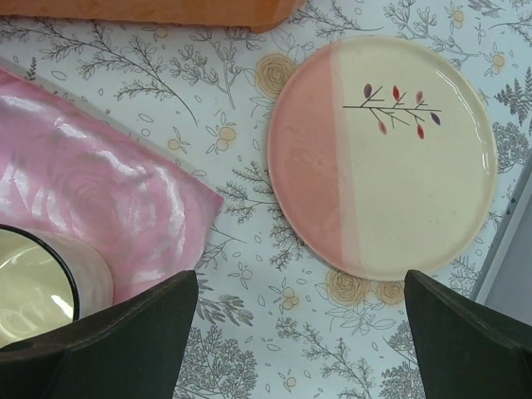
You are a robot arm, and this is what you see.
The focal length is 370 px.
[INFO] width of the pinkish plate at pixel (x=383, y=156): 0.212 m.
